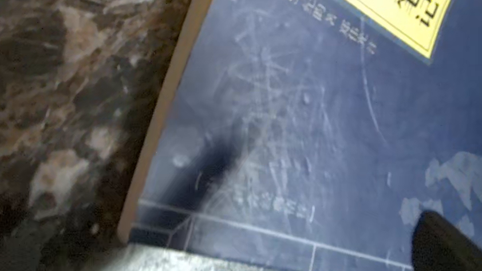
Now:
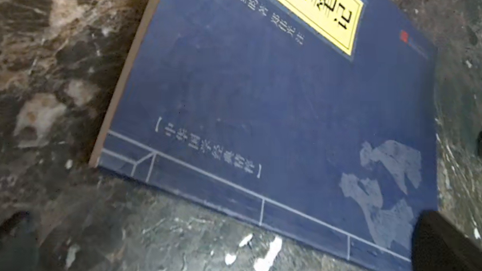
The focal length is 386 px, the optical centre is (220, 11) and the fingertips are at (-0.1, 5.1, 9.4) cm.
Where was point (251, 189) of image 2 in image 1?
[301, 236]
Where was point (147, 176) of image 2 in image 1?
[186, 243]
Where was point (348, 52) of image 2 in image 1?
[427, 55]
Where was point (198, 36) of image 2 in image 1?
[249, 64]
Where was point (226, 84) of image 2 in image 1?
[278, 119]
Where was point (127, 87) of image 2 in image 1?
[161, 143]
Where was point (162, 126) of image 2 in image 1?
[203, 183]
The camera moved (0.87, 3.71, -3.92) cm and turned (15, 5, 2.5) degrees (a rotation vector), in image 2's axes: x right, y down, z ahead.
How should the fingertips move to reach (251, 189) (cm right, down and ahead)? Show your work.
In image 1: (301, 236)
Lens distortion: small
Corrected for the turn = (301, 236) rotated by (-15, -5, -2.5) degrees = (294, 390)
Disparity in y = 390 − 189 = 201 px
Pixels from centre = 390 − 11 = 379 px
Depth = (focal length × move down − pixels from centre × move ahead) / disparity = (386 × 3.71 − 379 × (-3.92)) / 201 = (1432.06 − (-1485.68)) / 201 = 2917.74 / 201 = 14.5 cm
Right of the camera ≈ 1.2 cm
Down from the camera ≈ 6.3 cm
From the fingertips = (right, down, depth) − fingertips = (1.2, 6.3, 14.5) − (-0.1, 5.1, 9.4) = (1.3, 1.2, 5.1) cm
Would the fingertips close on that exact spot? no
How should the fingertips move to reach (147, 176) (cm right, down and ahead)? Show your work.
In image 1: (186, 243)
Lens distortion: small
Corrected for the turn = (186, 243) rotated by (-15, -5, -2.5) degrees = (155, 418)
Disparity in y = 418 − 176 = 242 px
Pixels from centre = 418 − 11 = 407 px
Depth = (focal length × move down − pixels from centre × move ahead) / disparity = (386 × 3.71 − 407 × (-3.92)) / 242 = (1432.06 − (-1595.44)) / 242 = 3027.5 / 242 = 12.5 cm
Right of the camera ≈ -2.3 cm
Down from the camera ≈ 5.0 cm
From the fingertips = (right, down, depth) − fingertips = (-2.3, 5.0, 12.5) − (-0.1, 5.1, 9.4) = (-2.2, -0.1, 3.1) cm
Would the fingertips close on that exact spot? no
